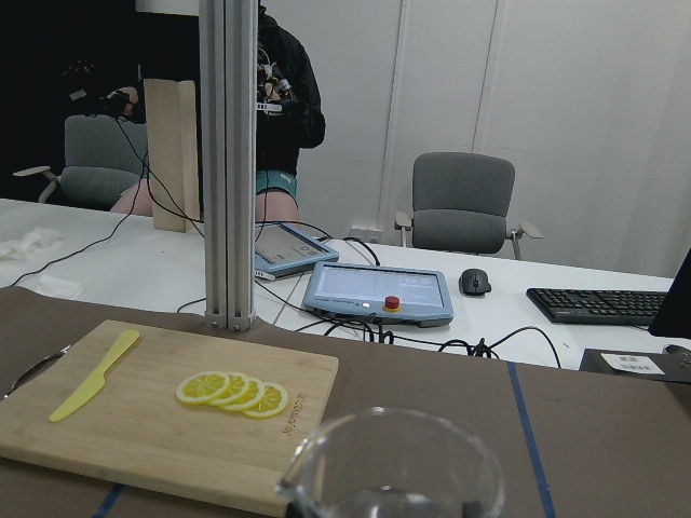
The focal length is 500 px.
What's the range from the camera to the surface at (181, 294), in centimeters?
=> 104.1 centimeters
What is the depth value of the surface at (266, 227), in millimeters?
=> 1367 millimeters
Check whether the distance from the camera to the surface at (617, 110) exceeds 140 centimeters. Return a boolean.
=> True
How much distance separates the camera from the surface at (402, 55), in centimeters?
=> 235.7 centimeters
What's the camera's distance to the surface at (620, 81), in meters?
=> 2.301 meters
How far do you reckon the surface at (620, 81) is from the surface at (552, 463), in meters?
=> 2.302 meters
